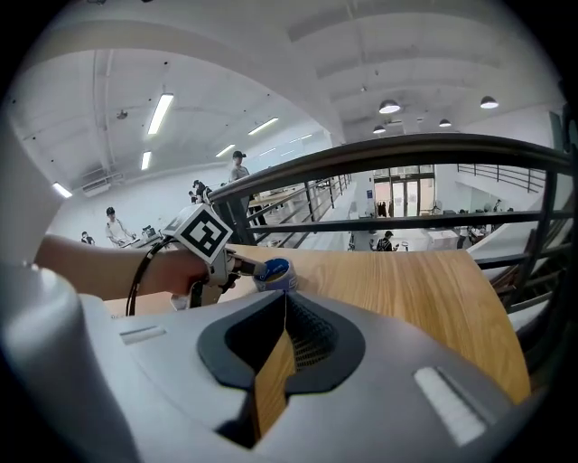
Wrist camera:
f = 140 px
Operator: What's the as-the-crow-flies distance from the surface at (357, 267) to the surface at (402, 261)? [m]
Robot: approx. 0.12 metres
Operator: What's the as-the-crow-flies distance from the surface at (286, 108) to the surface at (403, 296)? [m]
Robot: approx. 5.97 metres
Operator: What's the as-the-crow-flies distance from the surface at (265, 117) to the surface at (346, 116)? [m]
Robot: approx. 3.87 metres
Operator: From where this photo was taken, how far away is the surface at (403, 296)? [m]
Robot: approx. 0.19 metres
Operator: Depth reading at the surface at (286, 108)? [m]
Robot: approx. 4.07 metres
